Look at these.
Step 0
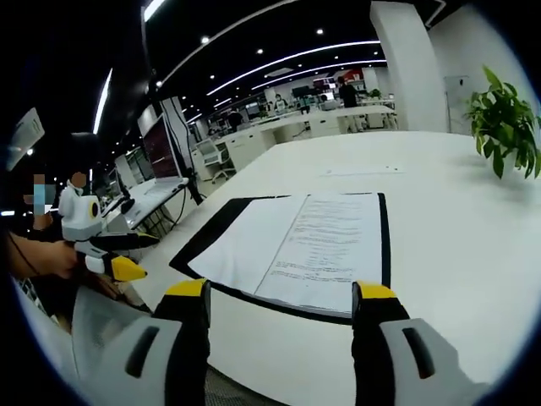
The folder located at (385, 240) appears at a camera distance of 11 inches.
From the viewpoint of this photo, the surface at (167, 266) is 15 inches away.
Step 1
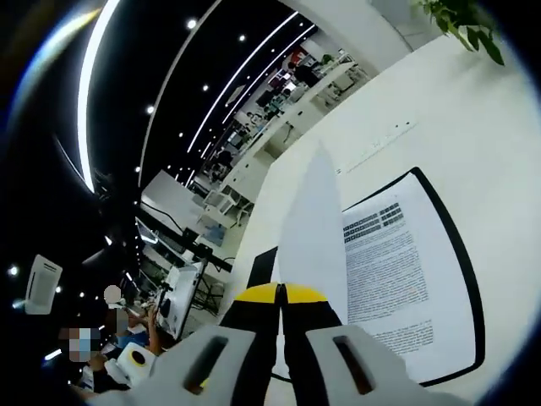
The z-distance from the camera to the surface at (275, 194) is 29 inches.
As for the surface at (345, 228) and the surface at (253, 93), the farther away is the surface at (253, 93).
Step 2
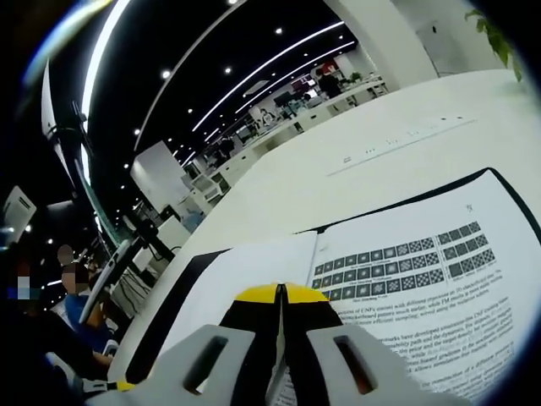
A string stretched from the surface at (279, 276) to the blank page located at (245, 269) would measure 2 inches.
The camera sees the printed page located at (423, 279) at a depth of 3 inches.
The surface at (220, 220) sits 18 inches from the camera.
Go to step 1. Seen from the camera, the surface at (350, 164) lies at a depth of 17 inches.
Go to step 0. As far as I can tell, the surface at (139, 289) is 13 inches from the camera.
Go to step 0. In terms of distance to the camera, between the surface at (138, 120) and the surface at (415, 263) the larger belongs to the surface at (138, 120).
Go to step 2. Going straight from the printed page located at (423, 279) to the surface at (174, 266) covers 19 inches.
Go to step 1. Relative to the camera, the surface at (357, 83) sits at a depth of 132 inches.
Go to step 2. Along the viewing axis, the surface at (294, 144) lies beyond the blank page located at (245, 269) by 21 inches.
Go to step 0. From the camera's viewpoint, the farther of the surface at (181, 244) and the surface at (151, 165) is the surface at (151, 165).
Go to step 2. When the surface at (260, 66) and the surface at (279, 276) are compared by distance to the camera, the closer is the surface at (279, 276).
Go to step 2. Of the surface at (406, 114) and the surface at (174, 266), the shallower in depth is the surface at (406, 114).
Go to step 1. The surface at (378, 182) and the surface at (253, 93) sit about 256 inches from each other.
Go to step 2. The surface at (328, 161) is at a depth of 13 inches.
